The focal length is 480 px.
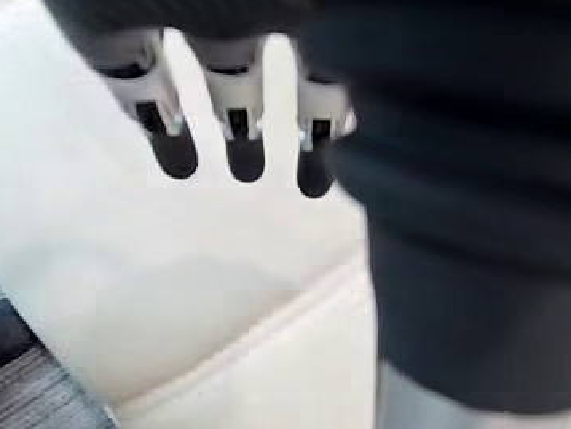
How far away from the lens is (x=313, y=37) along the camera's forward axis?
5.5cm

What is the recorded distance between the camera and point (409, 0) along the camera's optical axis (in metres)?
0.041

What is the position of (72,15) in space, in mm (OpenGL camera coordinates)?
(-31, 29, -78)

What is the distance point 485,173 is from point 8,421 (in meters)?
0.610

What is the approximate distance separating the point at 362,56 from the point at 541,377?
37 mm

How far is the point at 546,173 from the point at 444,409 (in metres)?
0.028

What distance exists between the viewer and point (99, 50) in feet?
0.303

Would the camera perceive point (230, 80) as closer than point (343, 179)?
No

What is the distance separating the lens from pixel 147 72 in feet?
0.392

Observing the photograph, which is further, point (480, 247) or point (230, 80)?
point (230, 80)

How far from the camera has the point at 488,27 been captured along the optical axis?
1.55 inches

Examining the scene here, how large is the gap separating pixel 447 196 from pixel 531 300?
13mm

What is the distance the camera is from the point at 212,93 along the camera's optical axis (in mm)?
135

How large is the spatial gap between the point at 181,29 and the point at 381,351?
53mm

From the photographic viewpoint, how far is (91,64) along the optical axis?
10.8cm

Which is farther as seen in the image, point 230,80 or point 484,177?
point 230,80

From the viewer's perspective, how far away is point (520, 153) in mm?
42

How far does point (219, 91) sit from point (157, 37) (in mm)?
29

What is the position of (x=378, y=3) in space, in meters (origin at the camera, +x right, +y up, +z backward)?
(0.008, 0.017, -0.043)

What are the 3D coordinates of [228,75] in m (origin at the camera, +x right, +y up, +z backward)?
(-0.013, 0.032, -0.121)

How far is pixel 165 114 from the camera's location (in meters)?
0.137
